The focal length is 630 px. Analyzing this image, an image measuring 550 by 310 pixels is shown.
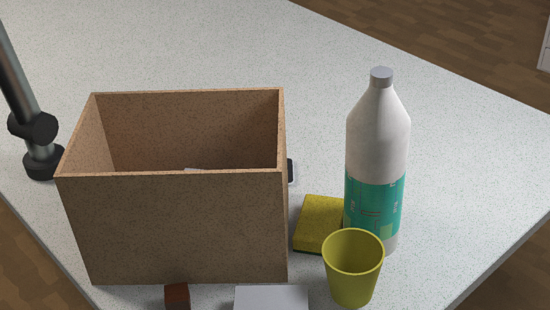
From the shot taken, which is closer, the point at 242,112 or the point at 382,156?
the point at 382,156

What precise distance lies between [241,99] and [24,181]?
47.1 cm

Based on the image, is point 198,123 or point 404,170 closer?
point 404,170

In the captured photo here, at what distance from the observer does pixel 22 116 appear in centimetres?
107.8

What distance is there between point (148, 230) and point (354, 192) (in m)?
0.297

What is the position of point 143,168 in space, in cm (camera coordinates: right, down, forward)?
(-22.3, 2.3, 106.5)

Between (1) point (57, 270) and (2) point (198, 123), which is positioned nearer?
(2) point (198, 123)

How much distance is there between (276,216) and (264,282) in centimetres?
14.1

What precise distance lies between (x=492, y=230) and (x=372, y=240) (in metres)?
0.240

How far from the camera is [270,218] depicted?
0.861m

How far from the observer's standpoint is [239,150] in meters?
1.035

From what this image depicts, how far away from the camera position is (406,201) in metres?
1.070

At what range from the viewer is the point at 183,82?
55.06 inches

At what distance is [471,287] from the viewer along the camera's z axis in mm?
937

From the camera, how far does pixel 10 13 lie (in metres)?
1.718

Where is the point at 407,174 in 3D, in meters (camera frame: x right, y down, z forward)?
(0.237, 0.035, 1.124)

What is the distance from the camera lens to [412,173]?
112.6cm
